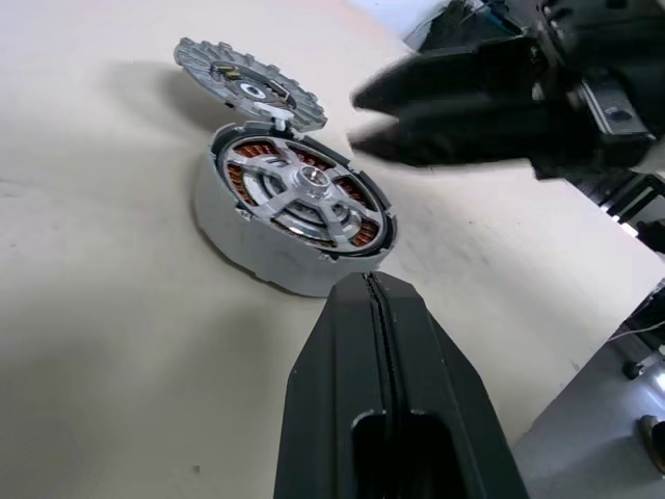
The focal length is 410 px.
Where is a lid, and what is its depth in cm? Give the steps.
Location: (253, 87)
Endpoints: (174, 51), (325, 120)
Apparent size = sqrt((325 - 174)^2 + (120 - 51)^2) = 166 px
Real size: about 9.4 cm
Depth = focal length * real size / apparent size = 410 * 9.4 / 166 = 23.2 cm
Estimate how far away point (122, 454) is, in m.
0.098
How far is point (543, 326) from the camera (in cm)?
25.8
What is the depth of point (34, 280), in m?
0.120
